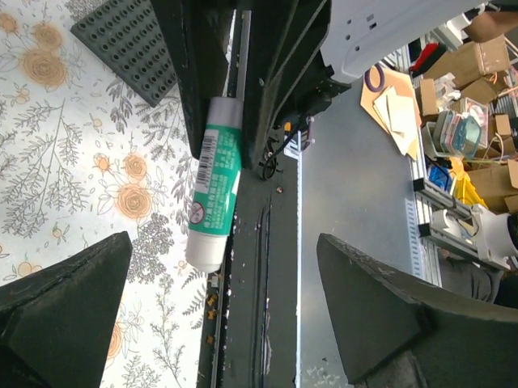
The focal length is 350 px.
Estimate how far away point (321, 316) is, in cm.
52.0
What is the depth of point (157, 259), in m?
0.393
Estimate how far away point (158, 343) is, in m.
0.369
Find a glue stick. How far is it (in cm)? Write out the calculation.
Pixel: (216, 185)
Edges: (201, 270), (231, 98)
Span in pixels = √((231 - 201)² + (270 - 98)²) = 175 px
Real span ≈ 7.7 cm
Distance from the camera = focal length · real span / span in pixels = 350 · 7.7 / 175 = 15.4 cm
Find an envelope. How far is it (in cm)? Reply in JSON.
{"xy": [397, 80], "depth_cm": 84.5}
